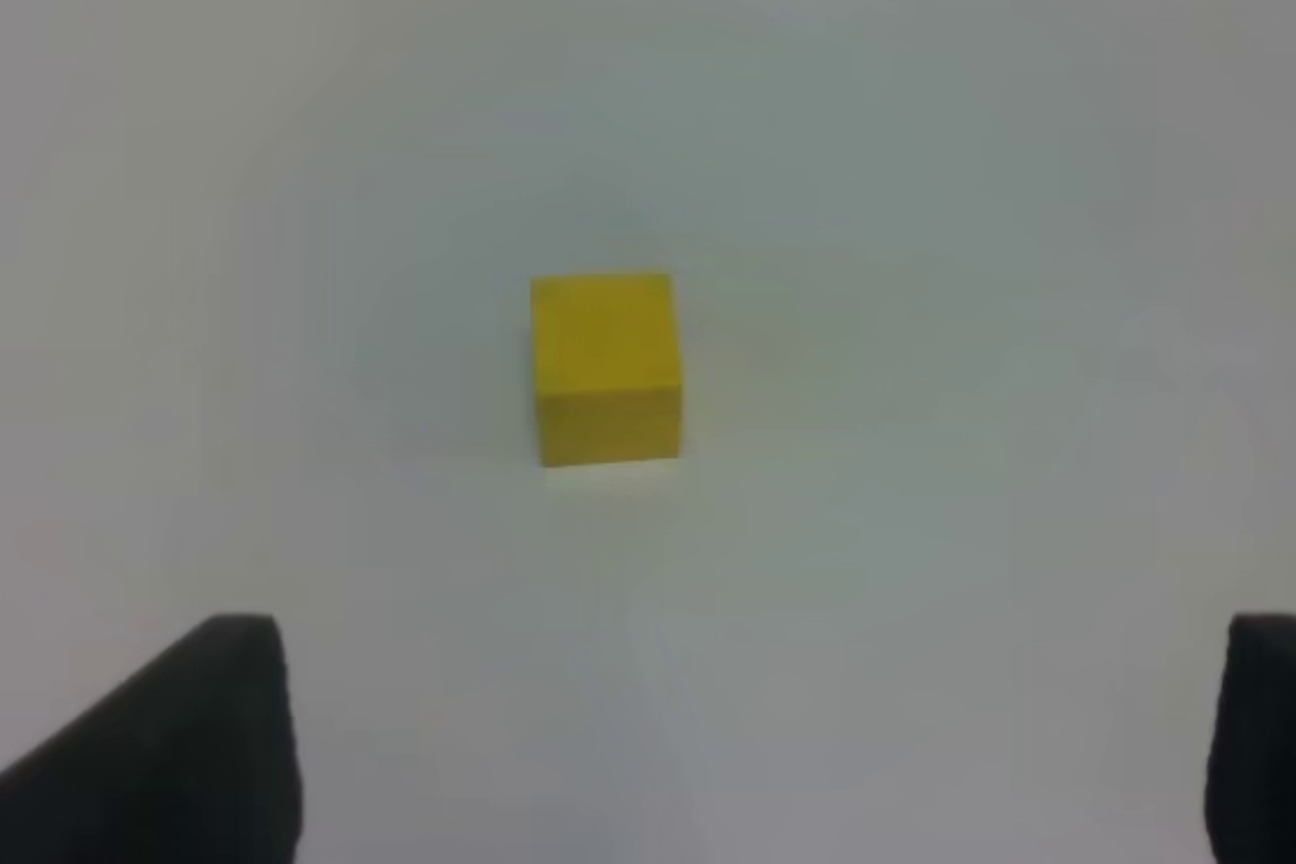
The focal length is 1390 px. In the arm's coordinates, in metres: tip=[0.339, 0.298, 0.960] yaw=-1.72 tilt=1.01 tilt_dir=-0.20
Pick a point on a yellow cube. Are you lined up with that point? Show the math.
Yellow cube: at (609, 381)
Spot straight below the gripper: below the picture
Error right in the picture ≈ -0.017 m
Error up in the picture ≈ 0.154 m
Picture right, in the arm's axes = (cos(yaw), sin(yaw)) = (cos(-1.72), sin(-1.72)) = (-0.149, -0.989)
Picture up, in the arm's axes = (-sin(yaw), cos(yaw)) = (0.989, -0.149)
Move = error right * picture right + error up * picture up = -0.017 * (-0.149, -0.989) + 0.154 * (0.989, -0.149) = (0.155, -0.006) m
Target = tip + move = (0.339, 0.298) + (0.155, -0.006) = (0.494, 0.292) m
Distance to move = sqrt(0.155^2 + (-0.006)^2) = 0.155 m
Lined up (within 0.02 m)? 0.155 >= 0.02, so no
